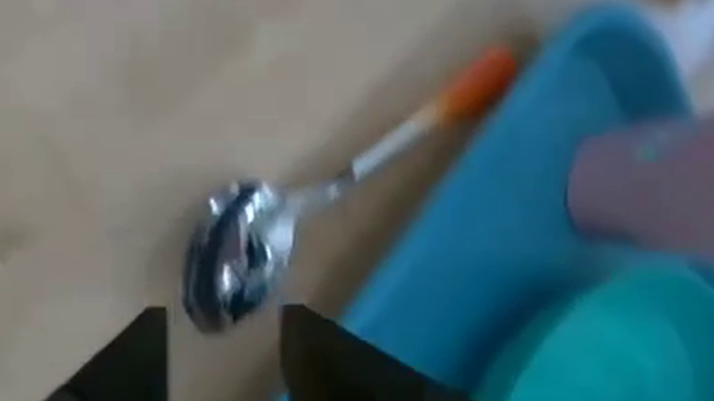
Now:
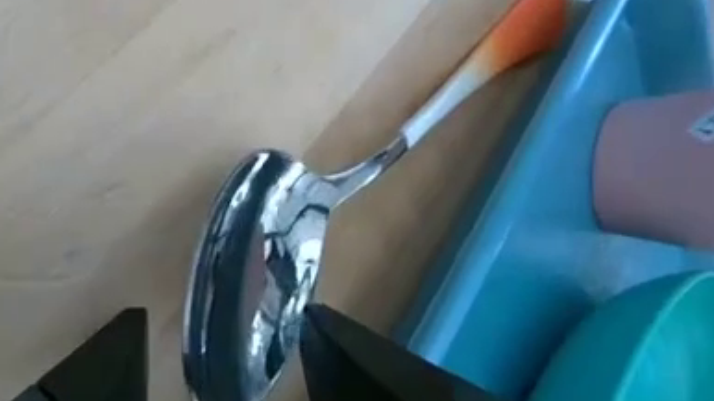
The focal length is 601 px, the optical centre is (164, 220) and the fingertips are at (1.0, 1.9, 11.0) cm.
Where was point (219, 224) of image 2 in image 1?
[206, 223]
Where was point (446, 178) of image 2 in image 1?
[407, 194]
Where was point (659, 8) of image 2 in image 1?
[623, 59]
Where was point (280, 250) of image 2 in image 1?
[253, 239]
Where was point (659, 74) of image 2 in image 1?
[637, 110]
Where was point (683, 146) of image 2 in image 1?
[630, 170]
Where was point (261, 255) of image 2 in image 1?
[237, 242]
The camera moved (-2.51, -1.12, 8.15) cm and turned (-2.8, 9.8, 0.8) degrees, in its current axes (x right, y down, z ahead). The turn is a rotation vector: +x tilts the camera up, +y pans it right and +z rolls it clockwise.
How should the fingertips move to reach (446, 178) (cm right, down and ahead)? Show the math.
Match in image 1: (407, 194)
Lens distortion: small
Corrected for the turn = (407, 194) rotated by (2.8, -9.8, -0.8) degrees = (294, 164)
Parallax in x = 294 - 446 = -152 px
Pixels from centre = 294 - 164 = 130 px
Depth = (focal length * move right - pixels from centre * move ahead) / parallax = (601 * (-2.51) - 130 * 8.15) / (-152) = (-1508.51 - 1059.5) / (-152) = -2568.01 / (-152) = 16.9 cm
Right of the camera = (x - centre x) * depth / focal length = (446 - 164) * 16.9 / 601 = 7.9 cm
Down from the camera = (y - centre y) * depth / focal length = (178 - 220) * 16.9 / 601 = -1.2 cm
From the fingertips = (right, down, depth) - fingertips = (7.9, -1.2, 16.9) - (1.0, 1.9, 11.0) = (6.9, -3.1, 5.9) cm
Between the fingers? no
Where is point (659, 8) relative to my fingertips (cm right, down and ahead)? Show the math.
Match in image 1: (623, 59)
Lens distortion: small
Corrected for the turn = (623, 59) rotated by (2.8, -9.8, -0.8) degrees = (480, 40)
Parallax in x = 480 - 659 = -179 px
Pixels from centre = 480 - 164 = 316 px
Depth = (focal length * move right - pixels from centre * move ahead) / parallax = (601 * (-2.51) - 316 * 8.15) / (-179) = (-1508.51 - 2575.4) / (-179) = -4083.91 / (-179) = 22.8 cm
Right of the camera: about 19.1 cm
Down from the camera: about -8.2 cm
From the fingertips = (right, down, depth) - fingertips = (19.1, -8.2, 22.8) - (1.0, 1.9, 11.0) = (18.1, -10.1, 11.8) cm
Between the fingers? no
